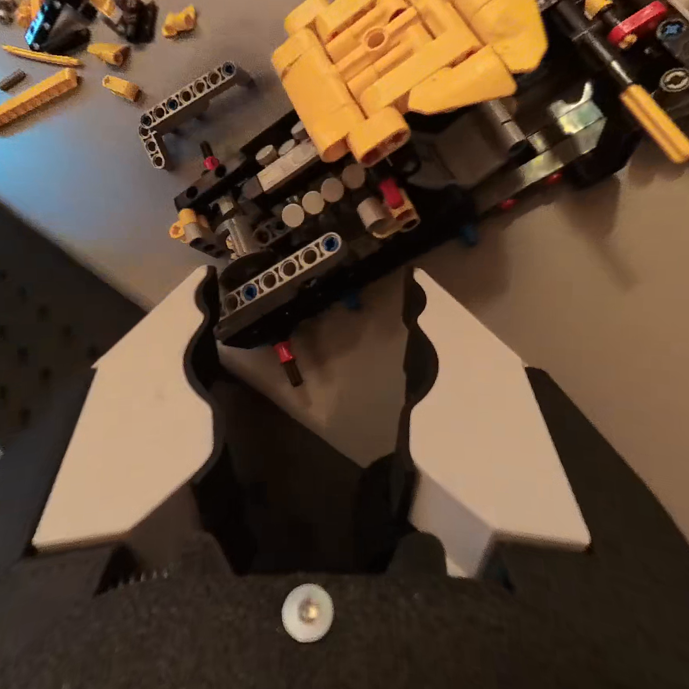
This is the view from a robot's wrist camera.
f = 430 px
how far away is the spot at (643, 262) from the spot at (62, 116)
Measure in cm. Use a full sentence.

The estimated distance from the spot at (643, 262) to the spot at (62, 116) is 31.4 cm.

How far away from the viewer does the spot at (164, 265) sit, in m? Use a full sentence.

The spot at (164, 265) is at a depth of 0.211 m.

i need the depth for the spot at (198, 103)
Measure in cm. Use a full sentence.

In camera coordinates, the spot at (198, 103) has a depth of 19.1 cm.

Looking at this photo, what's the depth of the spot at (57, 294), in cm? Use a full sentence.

From the viewpoint of this photo, the spot at (57, 294) is 20.7 cm away.

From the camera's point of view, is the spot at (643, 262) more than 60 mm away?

yes

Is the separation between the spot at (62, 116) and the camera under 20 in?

yes

